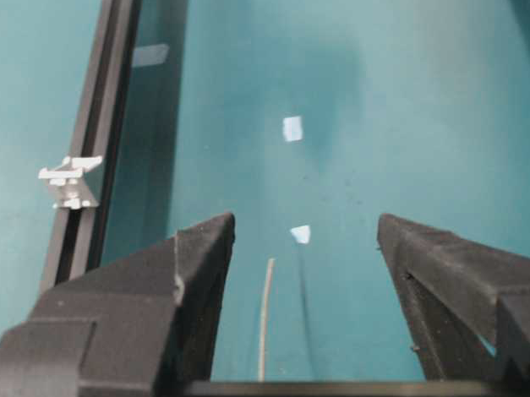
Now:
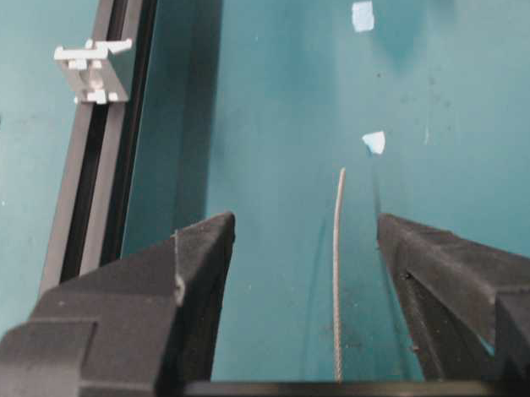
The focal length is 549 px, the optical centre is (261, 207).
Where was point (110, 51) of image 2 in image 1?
[84, 170]
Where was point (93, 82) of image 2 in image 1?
[70, 193]
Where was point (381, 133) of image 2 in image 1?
[306, 226]
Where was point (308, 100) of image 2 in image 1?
[247, 199]
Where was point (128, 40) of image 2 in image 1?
[99, 157]
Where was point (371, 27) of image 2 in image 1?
[299, 138]
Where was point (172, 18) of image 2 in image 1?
[135, 130]
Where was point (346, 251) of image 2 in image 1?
[276, 324]
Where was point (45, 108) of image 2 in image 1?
[27, 207]
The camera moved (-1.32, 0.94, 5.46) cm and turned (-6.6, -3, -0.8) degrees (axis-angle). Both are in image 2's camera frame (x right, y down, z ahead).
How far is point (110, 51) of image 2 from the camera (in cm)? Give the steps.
Same point in image 1: (84, 170)
Lens distortion: small
Without the rotation = (84, 170) rotated by (6.6, 3, 0.8) degrees = (114, 104)
Shift in y = 104 - 51 = 53 px
Pixels from centre = 104 - 207 = -103 px
Depth = (focal length * move down - pixels from centre * move ahead) / shift = (549 * 0.94 - (-103) * 5.46) / 53 = (516.06 - (-562.38)) / 53 = 1078.44 / 53 = 20.3 cm
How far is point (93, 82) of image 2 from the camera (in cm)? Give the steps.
Same point in image 1: (70, 193)
Lens distortion: small
Without the rotation = (70, 193) rotated by (6.6, 3, 0.8) degrees = (101, 128)
Shift in y = 128 - 82 = 46 px
Pixels from centre = 128 - 207 = -79 px
Depth = (focal length * move down - pixels from centre * move ahead) / shift = (549 * 0.94 - (-79) * 5.46) / 46 = (516.06 - (-431.34)) / 46 = 947.4 / 46 = 20.6 cm
